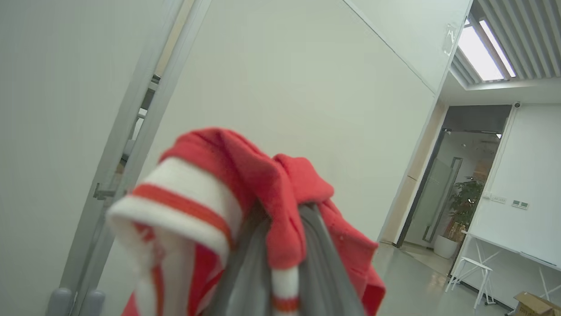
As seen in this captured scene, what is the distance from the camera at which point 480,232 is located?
2.67m

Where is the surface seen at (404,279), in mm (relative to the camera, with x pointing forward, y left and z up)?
(2342, -1314, -1285)

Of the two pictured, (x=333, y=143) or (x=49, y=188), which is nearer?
(x=49, y=188)

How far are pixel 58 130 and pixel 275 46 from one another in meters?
0.54

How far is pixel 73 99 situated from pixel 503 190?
387.3cm

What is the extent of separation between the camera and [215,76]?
55.7 centimetres

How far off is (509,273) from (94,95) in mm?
3815

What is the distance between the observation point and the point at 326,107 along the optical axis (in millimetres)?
732

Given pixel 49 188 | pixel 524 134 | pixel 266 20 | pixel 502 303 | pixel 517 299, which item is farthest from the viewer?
pixel 524 134

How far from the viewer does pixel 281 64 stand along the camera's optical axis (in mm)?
632

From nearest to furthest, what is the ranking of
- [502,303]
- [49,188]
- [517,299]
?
[49,188] → [517,299] → [502,303]

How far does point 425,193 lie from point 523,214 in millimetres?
1308

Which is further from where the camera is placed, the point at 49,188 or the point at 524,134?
the point at 524,134

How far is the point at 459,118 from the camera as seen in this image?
3682 mm

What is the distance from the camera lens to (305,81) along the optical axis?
0.68 meters

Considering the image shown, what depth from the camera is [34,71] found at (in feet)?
1.29

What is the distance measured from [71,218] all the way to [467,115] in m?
4.77

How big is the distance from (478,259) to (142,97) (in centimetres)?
370.9

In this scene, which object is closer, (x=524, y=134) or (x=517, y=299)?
(x=517, y=299)

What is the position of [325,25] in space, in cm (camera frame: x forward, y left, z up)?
(67.7, -13.9, 40.8)

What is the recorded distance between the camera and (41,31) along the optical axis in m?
0.39

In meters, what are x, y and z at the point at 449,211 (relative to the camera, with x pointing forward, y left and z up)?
(3.863, -2.949, -0.931)

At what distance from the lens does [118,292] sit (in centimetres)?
53.5
